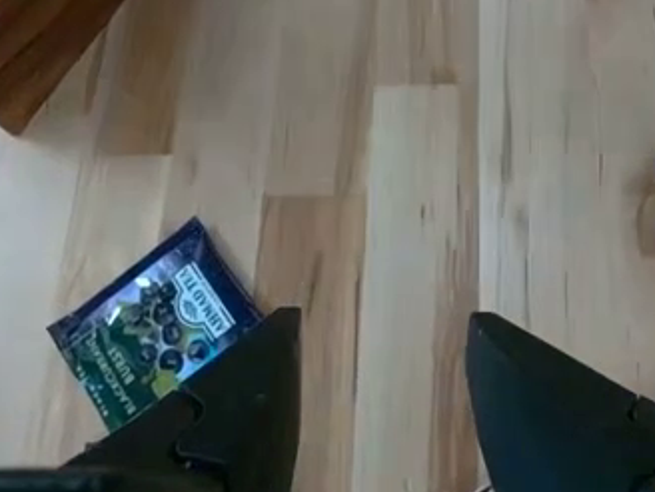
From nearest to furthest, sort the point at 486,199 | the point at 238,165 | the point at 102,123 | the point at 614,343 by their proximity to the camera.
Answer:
the point at 614,343, the point at 486,199, the point at 238,165, the point at 102,123

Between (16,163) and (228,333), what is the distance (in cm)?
13.8

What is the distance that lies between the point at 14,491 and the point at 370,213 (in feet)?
0.752

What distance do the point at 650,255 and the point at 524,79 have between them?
86mm

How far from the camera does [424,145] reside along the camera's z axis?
0.867 ft

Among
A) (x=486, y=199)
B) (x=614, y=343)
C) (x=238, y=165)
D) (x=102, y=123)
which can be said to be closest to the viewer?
(x=614, y=343)

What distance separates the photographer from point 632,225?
0.782 ft

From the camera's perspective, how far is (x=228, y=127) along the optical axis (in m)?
0.285

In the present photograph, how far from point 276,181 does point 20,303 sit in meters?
0.122

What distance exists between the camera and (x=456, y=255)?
0.814 ft

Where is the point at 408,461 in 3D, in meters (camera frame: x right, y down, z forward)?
(0.029, 0.076, 0.231)

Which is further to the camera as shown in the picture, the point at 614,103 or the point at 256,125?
the point at 256,125

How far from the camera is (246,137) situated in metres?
0.282

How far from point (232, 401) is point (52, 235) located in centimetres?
24.2

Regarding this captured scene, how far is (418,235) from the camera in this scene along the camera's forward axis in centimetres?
25.4

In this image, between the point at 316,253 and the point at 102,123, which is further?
the point at 102,123

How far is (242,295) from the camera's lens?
0.257m

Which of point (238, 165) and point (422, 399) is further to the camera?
point (238, 165)

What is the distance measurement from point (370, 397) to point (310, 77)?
13.9 centimetres

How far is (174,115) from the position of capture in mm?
293

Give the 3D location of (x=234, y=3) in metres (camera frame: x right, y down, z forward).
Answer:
(-0.044, -0.115, 0.304)

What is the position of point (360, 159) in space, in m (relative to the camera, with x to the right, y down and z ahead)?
(0.014, -0.036, 0.268)

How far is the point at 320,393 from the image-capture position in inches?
9.59
